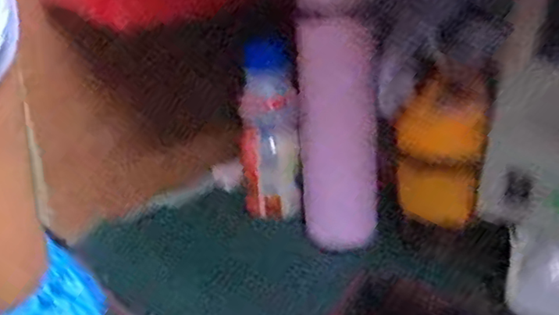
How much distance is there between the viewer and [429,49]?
0.487 meters

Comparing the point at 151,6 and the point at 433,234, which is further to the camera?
the point at 151,6

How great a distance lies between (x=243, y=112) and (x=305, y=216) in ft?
0.377

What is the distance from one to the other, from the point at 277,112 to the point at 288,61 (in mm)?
54

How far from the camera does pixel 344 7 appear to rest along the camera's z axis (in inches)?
18.37

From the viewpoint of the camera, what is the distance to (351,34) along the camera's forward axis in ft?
1.584

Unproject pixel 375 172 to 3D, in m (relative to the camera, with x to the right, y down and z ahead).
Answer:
(0.082, 0.013, 0.526)

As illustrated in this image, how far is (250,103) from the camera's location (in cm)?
57.3

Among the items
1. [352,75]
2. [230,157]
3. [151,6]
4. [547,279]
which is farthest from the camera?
[230,157]

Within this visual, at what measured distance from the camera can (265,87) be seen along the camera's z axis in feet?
1.828

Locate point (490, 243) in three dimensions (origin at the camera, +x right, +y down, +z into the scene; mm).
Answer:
(151, 62, 447)

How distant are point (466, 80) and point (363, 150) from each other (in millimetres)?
102

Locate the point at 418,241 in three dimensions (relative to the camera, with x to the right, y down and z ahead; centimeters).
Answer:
(11.1, 6.8, 49.3)

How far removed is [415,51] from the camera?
1.607 ft

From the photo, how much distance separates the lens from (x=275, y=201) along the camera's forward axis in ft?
1.932

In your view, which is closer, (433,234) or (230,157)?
(433,234)

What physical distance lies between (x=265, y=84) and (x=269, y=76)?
10 millimetres

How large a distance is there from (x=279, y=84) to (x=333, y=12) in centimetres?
9.7

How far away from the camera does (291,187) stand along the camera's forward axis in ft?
1.902

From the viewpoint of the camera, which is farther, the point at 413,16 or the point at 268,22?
the point at 268,22

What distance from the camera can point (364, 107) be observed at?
0.515 meters

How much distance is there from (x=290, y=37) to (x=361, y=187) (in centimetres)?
14.4

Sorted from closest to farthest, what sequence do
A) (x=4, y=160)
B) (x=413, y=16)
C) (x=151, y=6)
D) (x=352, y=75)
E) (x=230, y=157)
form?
(x=4, y=160)
(x=413, y=16)
(x=352, y=75)
(x=151, y=6)
(x=230, y=157)
